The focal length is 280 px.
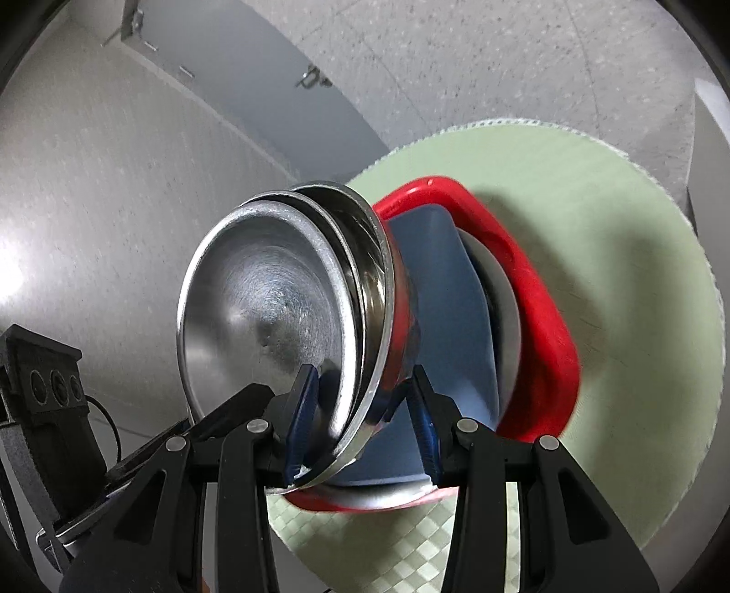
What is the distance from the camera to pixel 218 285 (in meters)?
0.148

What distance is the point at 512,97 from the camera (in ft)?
1.742

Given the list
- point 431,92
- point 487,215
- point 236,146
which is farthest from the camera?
point 236,146

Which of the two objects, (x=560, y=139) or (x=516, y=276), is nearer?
(x=516, y=276)

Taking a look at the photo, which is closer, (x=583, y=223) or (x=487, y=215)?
(x=487, y=215)

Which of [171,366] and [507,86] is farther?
[171,366]

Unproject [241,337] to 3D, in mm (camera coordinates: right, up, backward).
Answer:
(-69, -21, -152)

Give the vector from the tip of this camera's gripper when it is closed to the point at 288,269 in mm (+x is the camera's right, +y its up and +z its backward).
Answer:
(-37, 52, -6)

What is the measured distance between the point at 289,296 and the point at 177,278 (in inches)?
62.29

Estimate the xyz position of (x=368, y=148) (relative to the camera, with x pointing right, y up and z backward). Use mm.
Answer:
(34, 672, -1116)

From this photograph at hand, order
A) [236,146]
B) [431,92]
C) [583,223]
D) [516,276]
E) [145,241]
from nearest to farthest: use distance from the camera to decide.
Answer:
1. [516,276]
2. [583,223]
3. [431,92]
4. [145,241]
5. [236,146]

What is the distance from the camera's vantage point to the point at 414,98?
2.340ft

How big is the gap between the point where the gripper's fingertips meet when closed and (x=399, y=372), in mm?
41

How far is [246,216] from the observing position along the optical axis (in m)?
0.124

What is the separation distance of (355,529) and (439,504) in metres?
0.078

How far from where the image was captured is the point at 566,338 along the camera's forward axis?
9.9cm

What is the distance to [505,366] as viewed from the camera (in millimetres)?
110

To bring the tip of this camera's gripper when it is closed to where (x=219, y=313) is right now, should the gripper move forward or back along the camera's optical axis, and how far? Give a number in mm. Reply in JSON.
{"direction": "forward", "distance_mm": 22}

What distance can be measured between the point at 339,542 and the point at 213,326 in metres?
0.206

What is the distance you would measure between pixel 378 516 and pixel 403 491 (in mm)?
102

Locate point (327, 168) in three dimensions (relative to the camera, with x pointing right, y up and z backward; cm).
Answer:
(-18.1, 72.4, -141.4)

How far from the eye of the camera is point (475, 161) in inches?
10.98

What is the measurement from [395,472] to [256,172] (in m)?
1.735

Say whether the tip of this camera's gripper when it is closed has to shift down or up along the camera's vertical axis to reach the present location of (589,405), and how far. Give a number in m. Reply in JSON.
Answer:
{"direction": "down", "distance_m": 0.032}

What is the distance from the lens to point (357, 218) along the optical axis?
0.115 metres

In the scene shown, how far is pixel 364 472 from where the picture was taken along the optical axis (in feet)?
0.402

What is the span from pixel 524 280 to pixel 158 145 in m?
1.706
